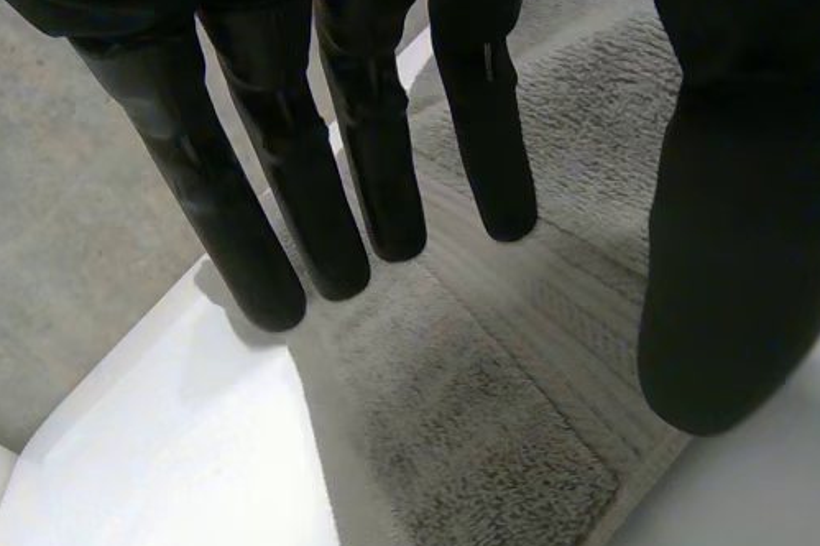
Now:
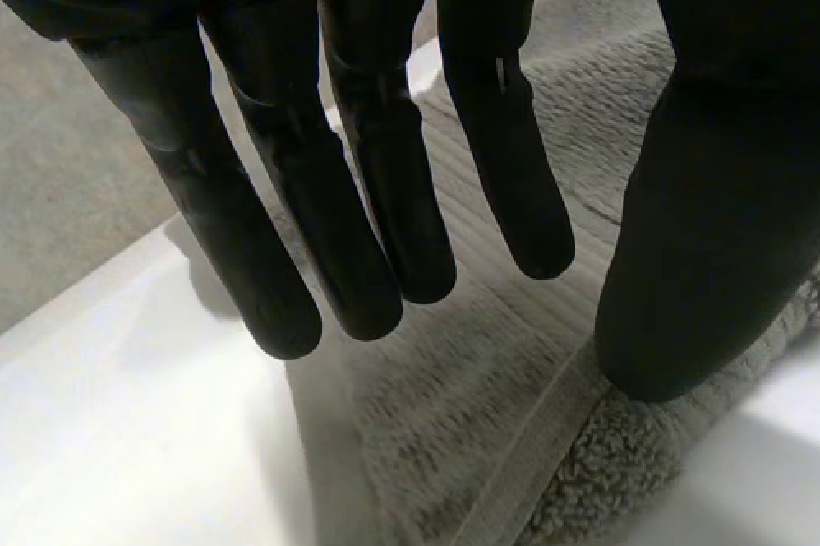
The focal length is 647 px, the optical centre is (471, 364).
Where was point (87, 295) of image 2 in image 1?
[147, 334]
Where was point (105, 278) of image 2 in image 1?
[160, 316]
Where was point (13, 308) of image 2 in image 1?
[88, 355]
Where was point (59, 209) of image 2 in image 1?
[110, 261]
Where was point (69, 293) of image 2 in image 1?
[132, 334]
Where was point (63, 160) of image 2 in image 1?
[105, 216]
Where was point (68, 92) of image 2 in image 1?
[98, 154]
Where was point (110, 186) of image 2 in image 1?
[150, 231]
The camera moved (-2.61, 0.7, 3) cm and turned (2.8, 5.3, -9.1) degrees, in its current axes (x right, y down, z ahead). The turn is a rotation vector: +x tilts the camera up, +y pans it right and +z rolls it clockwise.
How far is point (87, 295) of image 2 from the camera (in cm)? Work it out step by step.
Match in image 1: (147, 334)
Lens distortion: small
Corrected for the turn = (147, 334) rotated by (-2.8, -5.3, 9.1) degrees = (77, 307)
Shift in y = 307 - 295 = 12 px
Pixels from centre = 307 - 364 = -57 px
Depth = (focal length * move down - pixels from centre * move ahead) / shift = (647 * 0.7 - (-57) * 3) / 12 = (452.9 - (-171)) / 12 = 623.9 / 12 = 52.0 cm
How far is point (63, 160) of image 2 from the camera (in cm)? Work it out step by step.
Match in image 1: (105, 216)
Lens distortion: small
Corrected for the turn = (105, 216) rotated by (-2.8, -5.3, 9.1) degrees = (55, 178)
Shift in y = 178 - 160 = 18 px
Pixels from centre = 178 - 364 = -186 px
Depth = (focal length * move down - pixels from centre * move ahead) / shift = (647 * 0.7 - (-186) * 3) / 18 = (452.9 - (-558)) / 18 = 1010.9 / 18 = 56.2 cm
